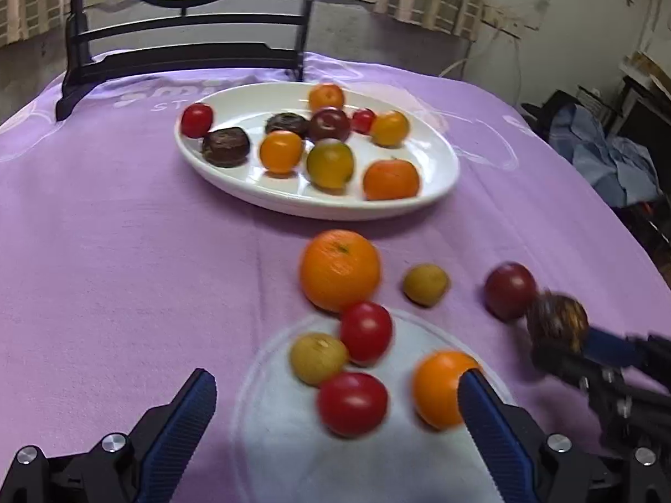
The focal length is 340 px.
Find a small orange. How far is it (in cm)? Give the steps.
Position in the image: (339, 272)
Endpoints: (301, 285), (377, 251)
Apparent span = √((377 - 301)² + (285 - 251)²) = 83 px
True span ≈ 4.5 cm
Depth = focal length · true span / apparent span = 340 · 4.5 / 83 = 18.4 cm
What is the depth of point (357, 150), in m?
0.32
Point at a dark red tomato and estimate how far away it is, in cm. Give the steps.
Position in the image: (351, 402)
Endpoints: (316, 405), (387, 405)
Apparent span = 387 - 316 = 71 px
True span ≈ 3.1 cm
Depth = focal length · true span / apparent span = 340 · 3.1 / 71 = 14.8 cm
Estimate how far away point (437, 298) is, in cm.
20.0
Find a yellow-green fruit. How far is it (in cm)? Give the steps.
Position in the image: (318, 357)
Endpoints: (292, 370), (341, 342)
Apparent span = √((341 - 292)² + (370 - 342)²) = 56 px
True span ≈ 2.6 cm
Depth = focal length · true span / apparent span = 340 · 2.6 / 56 = 15.8 cm
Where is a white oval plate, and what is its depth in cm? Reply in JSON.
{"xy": [247, 107], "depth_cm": 32.4}
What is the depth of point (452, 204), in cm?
29.5
